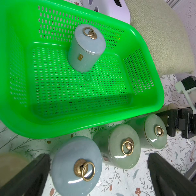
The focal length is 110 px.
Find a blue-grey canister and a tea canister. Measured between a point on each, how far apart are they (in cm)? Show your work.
Blue-grey canister: pixel (76, 166), depth ≈ 15.5 cm
Tea canister: pixel (86, 49), depth ≈ 24.4 cm
Offset across the image ≈ 19.1 cm
Depth offset = 24.4 − 15.5 = 8.9 cm
Total distance = √(offset across the image² + depth offset²) = √(19.1² + 8.9²) = 21.1 cm
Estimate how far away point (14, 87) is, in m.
0.175
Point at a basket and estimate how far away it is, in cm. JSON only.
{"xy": [71, 126], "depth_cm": 16.8}
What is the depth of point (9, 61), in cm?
16.7
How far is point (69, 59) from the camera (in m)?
0.302
